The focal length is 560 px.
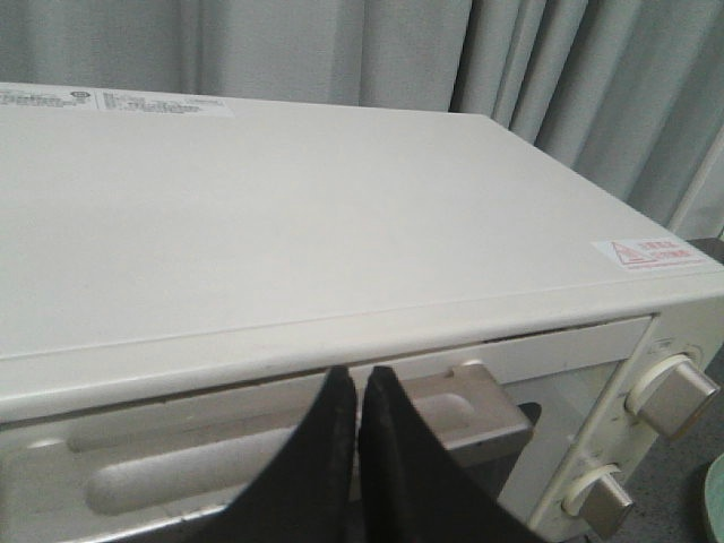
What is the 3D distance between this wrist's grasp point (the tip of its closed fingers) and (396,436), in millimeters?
33

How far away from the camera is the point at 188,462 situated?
0.13 meters

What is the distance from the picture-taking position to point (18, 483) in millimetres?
114

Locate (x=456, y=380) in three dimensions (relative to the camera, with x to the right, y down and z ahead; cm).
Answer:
(2.9, 4.0, 17.1)

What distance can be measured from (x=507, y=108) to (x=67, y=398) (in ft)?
1.58

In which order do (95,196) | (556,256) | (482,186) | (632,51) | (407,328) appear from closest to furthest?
(407,328)
(95,196)
(556,256)
(482,186)
(632,51)

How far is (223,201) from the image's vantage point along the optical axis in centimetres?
20.6

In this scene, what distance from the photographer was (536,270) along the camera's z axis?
0.21m

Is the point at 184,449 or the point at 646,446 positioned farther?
the point at 646,446

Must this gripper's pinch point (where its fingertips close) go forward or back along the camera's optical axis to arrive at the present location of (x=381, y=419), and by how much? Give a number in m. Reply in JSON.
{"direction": "back", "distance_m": 0.027}

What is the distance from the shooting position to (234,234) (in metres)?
0.19

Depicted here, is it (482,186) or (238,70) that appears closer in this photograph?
(482,186)

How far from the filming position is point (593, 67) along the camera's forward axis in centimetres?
54.1

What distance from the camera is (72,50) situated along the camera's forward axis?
1.194 feet

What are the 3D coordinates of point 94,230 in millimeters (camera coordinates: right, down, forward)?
(-83, -6, 174)

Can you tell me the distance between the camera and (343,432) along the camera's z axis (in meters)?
0.09

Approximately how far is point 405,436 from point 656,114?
65.4 cm

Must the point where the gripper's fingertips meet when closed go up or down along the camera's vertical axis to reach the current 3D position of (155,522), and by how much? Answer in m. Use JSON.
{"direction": "down", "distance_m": 0.022}

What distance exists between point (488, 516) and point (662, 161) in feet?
2.37

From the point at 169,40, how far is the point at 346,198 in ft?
0.82

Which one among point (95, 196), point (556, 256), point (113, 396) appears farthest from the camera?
point (556, 256)

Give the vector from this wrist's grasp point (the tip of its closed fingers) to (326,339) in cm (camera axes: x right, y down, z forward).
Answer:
(-0.9, -0.8, 3.5)

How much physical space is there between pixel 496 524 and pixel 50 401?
0.10 meters

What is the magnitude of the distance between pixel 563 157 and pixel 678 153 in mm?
194

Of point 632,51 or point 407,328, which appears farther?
point 632,51

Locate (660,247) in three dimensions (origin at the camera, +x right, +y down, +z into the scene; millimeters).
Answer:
(134, -1, 254)

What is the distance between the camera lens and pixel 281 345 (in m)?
0.15
